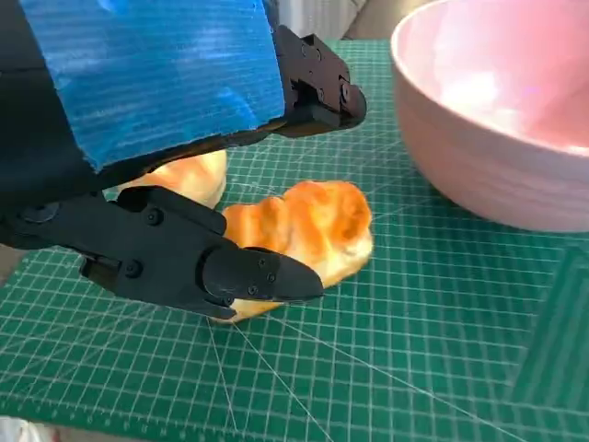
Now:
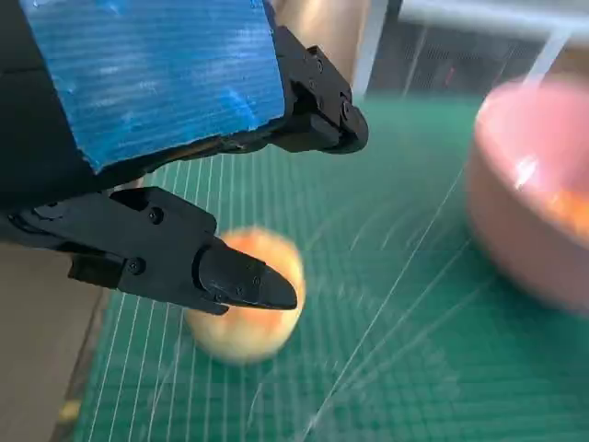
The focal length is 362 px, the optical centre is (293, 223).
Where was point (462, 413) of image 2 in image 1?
[335, 301]
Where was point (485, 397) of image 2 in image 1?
[366, 294]
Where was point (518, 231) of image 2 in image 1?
[412, 126]
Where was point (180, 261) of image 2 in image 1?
on the gripper
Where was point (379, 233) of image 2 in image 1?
[328, 154]
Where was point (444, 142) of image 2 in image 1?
hidden
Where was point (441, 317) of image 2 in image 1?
hidden
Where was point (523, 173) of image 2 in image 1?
[500, 106]
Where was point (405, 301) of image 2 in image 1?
hidden
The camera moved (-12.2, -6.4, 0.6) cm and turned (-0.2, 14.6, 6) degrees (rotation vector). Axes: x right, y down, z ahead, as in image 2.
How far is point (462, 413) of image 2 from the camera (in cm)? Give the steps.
Match in image 1: (335, 301)
Lens distortion: small
With the camera's turn undone = (335, 301) rotated by (0.2, -14.6, -6) degrees = (250, 300)
Shift in x = 250 - 462 = -212 px
Pixels from centre = 250 - 293 = -43 px
Depth = (focal length * move right - pixels from centre * move ahead) / shift = (362 * (-12.2) - (-43) * 0.6) / (-212) = (-4416.4 - (-25.8)) / (-212) = -4390.6 / (-212) = 20.7 cm
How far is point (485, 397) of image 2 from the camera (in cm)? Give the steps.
Match in image 1: (366, 294)
Lens distortion: small
With the camera's turn undone = (366, 294) rotated by (0.2, -14.6, -6) degrees = (280, 288)
Shift in x = 280 - 485 = -205 px
Pixels from centre = 280 - 293 = -13 px
Depth = (focal length * move right - pixels from centre * move ahead) / shift = (362 * (-12.2) - (-13) * 0.6) / (-205) = (-4416.4 - (-7.8)) / (-205) = -4408.6 / (-205) = 21.5 cm
